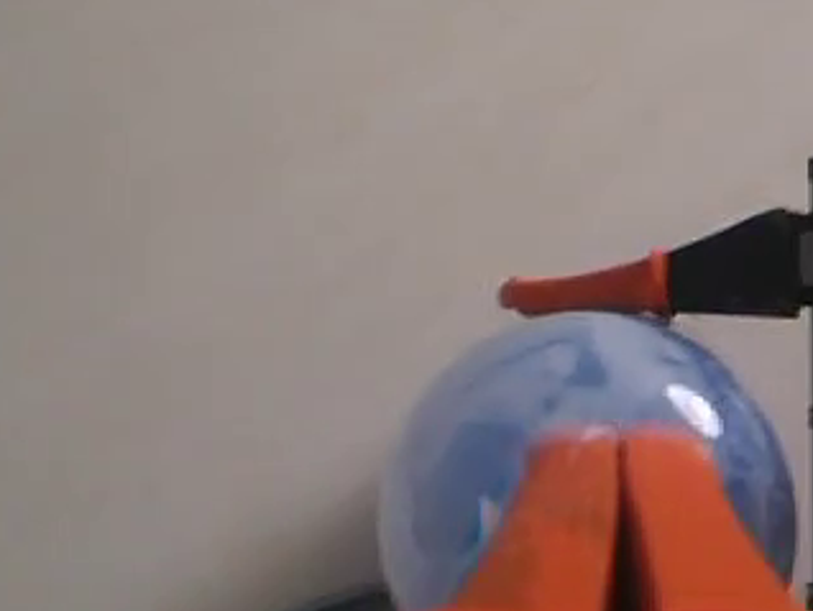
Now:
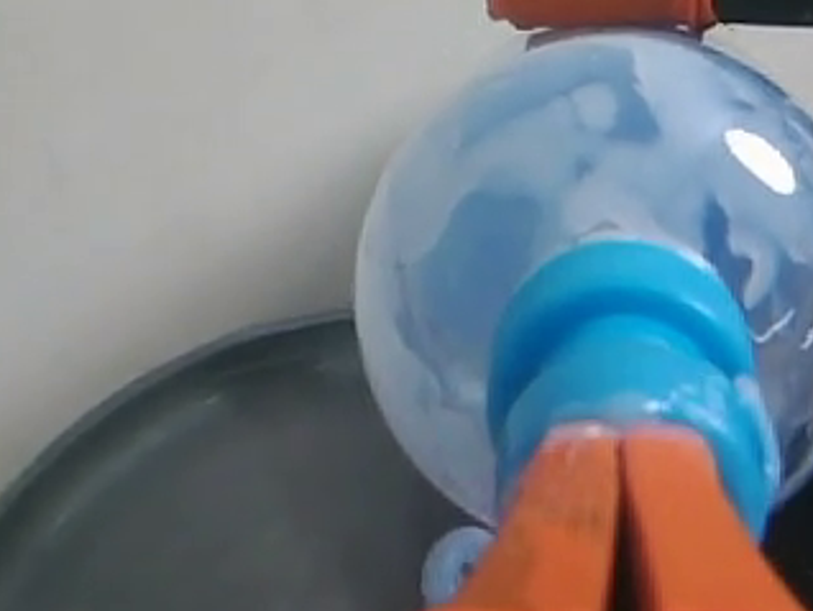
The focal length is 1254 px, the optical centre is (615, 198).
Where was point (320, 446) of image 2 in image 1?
out of view
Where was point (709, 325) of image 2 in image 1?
hidden
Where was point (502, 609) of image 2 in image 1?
on the gripper
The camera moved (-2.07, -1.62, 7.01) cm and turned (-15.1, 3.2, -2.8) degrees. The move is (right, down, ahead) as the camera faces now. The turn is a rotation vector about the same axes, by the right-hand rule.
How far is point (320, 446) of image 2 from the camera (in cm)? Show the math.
Match in image 1: out of view, so can't triangulate
Depth ≈ 34.7 cm
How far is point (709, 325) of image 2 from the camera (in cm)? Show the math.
Match in image 1: hidden, so can't triangulate
Depth ≈ 13.3 cm
